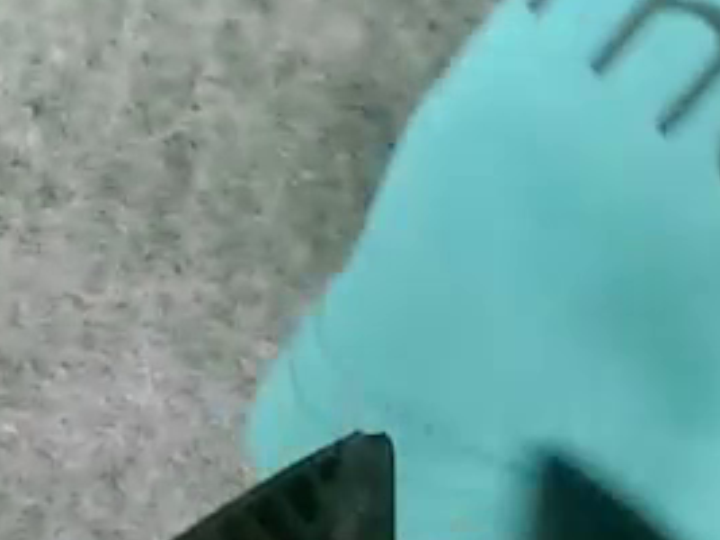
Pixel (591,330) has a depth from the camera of 13.7 centimeters.
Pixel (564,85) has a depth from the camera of 12.6 centimeters.
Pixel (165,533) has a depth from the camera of 20.5 centimeters.
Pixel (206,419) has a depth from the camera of 19.1 centimeters.
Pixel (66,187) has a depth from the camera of 17.7 centimeters.
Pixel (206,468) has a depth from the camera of 19.6 centimeters.
